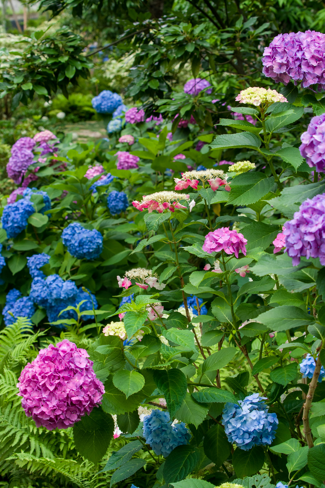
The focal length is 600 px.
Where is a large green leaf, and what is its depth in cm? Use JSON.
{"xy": [285, 318], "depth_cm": 124.2}
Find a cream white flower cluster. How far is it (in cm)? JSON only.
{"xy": [259, 96], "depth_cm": 149.4}
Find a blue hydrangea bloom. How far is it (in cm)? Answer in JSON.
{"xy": [249, 422], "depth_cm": 142.2}
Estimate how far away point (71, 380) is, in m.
1.434
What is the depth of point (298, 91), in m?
1.572
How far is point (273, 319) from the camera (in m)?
1.236
